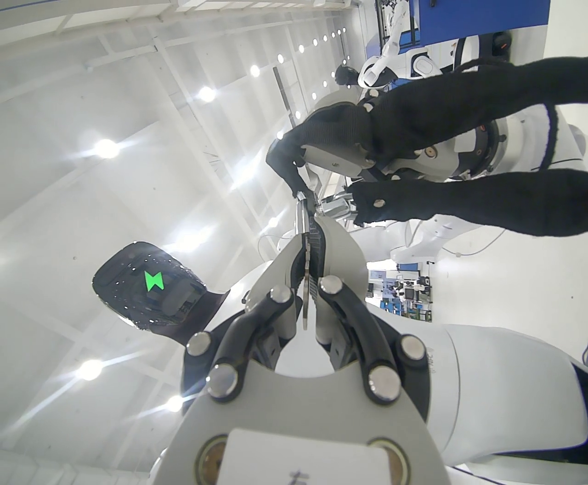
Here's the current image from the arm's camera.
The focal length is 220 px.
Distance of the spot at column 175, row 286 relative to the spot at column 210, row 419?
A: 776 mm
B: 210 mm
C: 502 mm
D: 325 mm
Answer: C
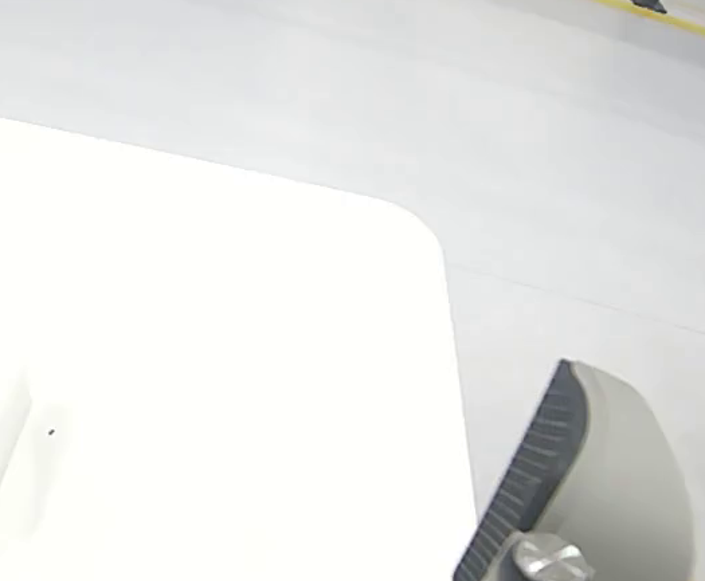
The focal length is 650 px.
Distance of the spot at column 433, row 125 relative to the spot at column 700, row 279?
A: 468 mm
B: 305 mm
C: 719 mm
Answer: C
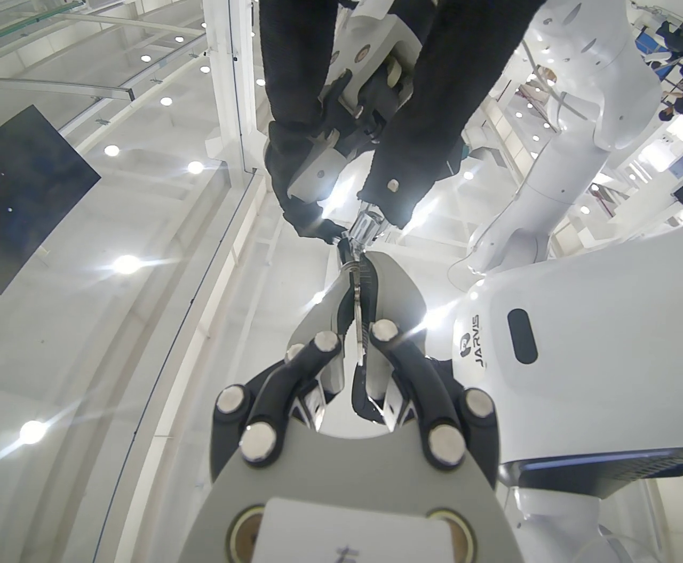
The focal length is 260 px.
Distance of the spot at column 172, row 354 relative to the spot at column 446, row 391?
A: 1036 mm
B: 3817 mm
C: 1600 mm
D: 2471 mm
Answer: B
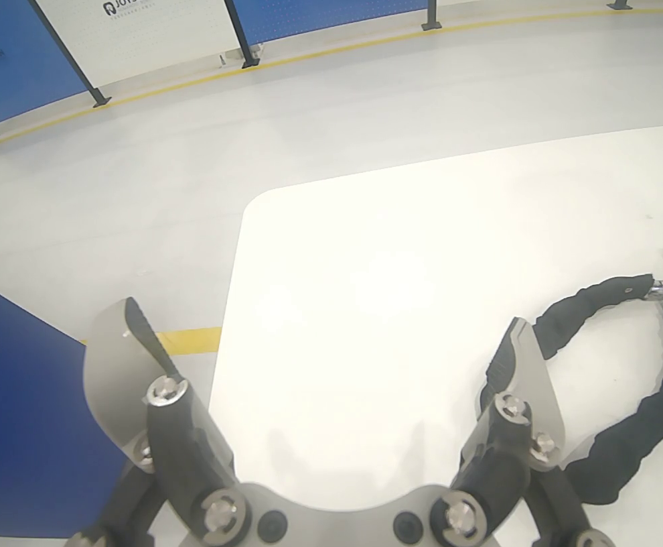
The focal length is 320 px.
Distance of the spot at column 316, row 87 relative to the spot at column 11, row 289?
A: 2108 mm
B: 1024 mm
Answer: A
